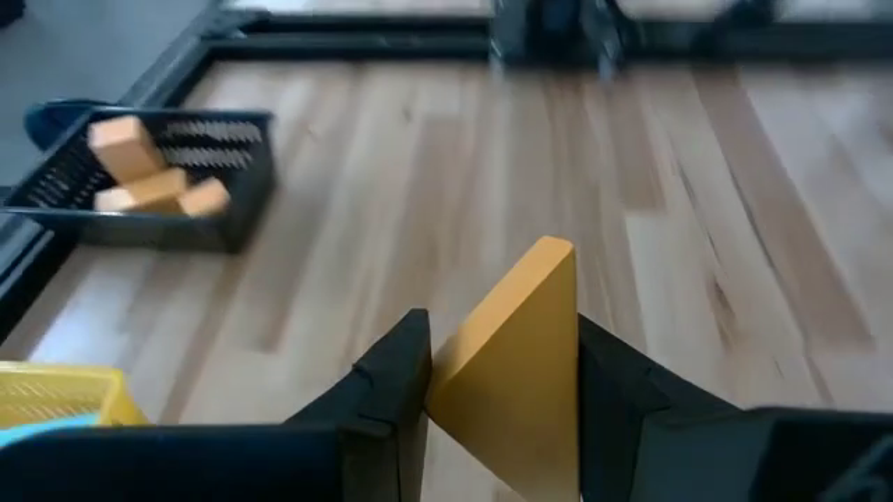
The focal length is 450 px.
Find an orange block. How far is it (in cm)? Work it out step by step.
Pixel: (504, 377)
Endpoints: (432, 371), (576, 369)
Span in the image = √((576 − 432)² + (371 − 369)²) = 144 px
Physical span ≈ 2.8 cm
Distance from the camera = focal length × physical span / span in the image = 450 × 2.8 / 144 = 8.8 cm
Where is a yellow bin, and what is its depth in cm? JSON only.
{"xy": [48, 391], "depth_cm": 23.0}
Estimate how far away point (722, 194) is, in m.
0.337
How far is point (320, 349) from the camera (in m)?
0.276
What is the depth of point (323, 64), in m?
0.477
